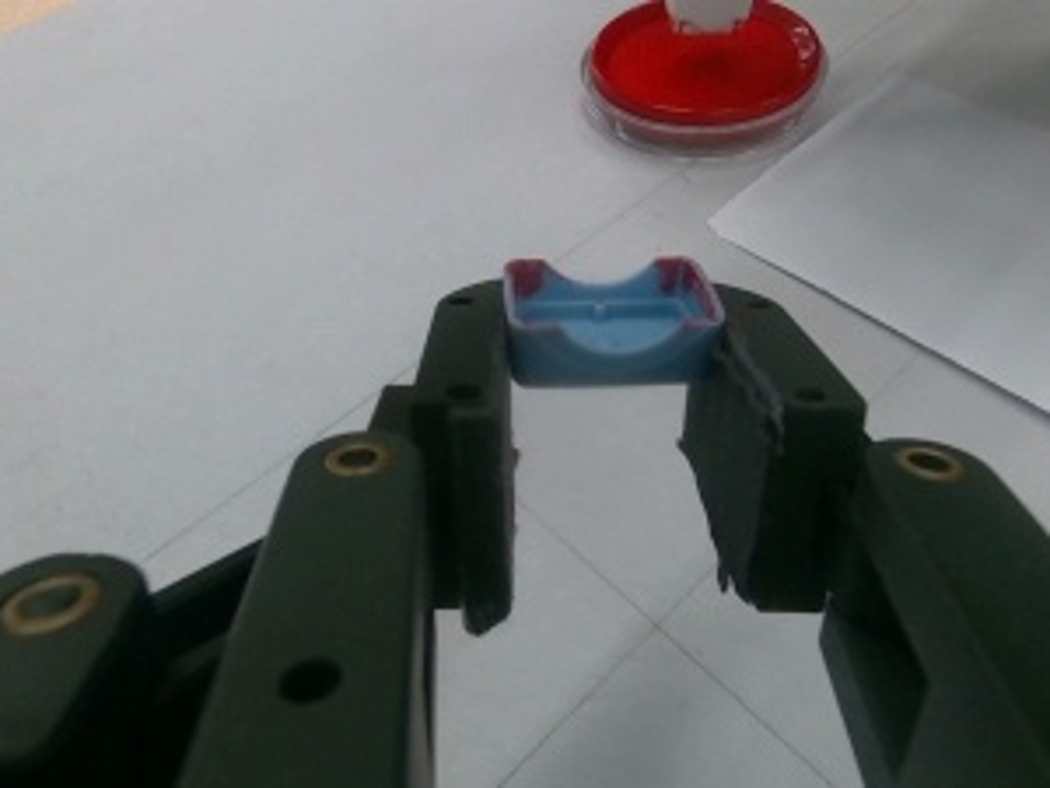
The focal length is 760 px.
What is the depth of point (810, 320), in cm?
19.2
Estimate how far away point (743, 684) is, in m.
0.140
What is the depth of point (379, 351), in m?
0.198
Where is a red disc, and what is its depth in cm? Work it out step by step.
Position in the image: (680, 78)
Endpoints: (589, 63), (820, 63)
Size in the image = 820 - 589 = 231 px
Actual size ≈ 7.3 cm
Distance = focal length * actual size / size in the image = 760 * 7.3 / 231 = 24.0 cm
